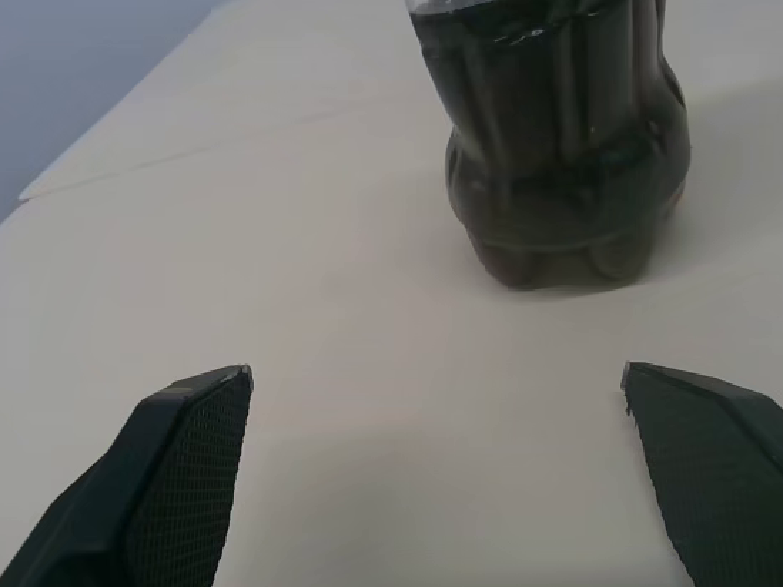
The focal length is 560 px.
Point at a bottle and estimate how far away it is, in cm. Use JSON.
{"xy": [569, 148], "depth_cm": 11.2}
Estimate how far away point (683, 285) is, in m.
0.135
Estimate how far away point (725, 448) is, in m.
0.071
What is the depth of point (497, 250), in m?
0.134
